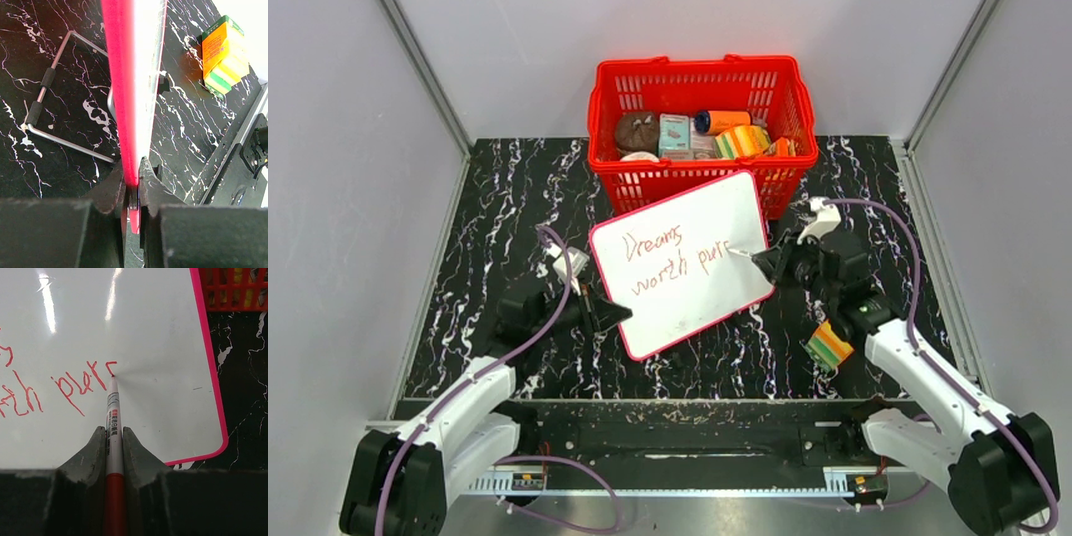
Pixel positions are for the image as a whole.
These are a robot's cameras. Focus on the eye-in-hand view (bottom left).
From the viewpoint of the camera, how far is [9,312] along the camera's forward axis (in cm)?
19.3

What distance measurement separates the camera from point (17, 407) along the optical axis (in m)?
0.25

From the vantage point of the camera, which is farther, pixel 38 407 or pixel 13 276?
pixel 38 407

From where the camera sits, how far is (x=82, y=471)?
0.08 m

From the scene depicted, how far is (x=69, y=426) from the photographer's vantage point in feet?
0.85

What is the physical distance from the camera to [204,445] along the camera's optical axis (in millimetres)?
264

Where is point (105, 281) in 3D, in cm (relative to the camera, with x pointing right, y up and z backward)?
(-2.3, 9.9, -18.0)

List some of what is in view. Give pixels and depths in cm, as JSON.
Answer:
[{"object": "marker", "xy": [113, 408], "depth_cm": 16.0}]

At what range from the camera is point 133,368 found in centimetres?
21.9

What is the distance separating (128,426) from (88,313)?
0.414ft

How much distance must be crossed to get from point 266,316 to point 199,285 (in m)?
0.18

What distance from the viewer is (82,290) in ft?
0.60

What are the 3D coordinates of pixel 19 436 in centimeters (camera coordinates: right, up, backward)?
(-14.7, -4.4, -27.2)

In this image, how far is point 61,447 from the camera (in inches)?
10.95

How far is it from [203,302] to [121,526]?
6.90 inches

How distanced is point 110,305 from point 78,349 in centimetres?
5.1

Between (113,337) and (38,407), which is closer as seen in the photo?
(113,337)

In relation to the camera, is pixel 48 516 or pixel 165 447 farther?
pixel 165 447
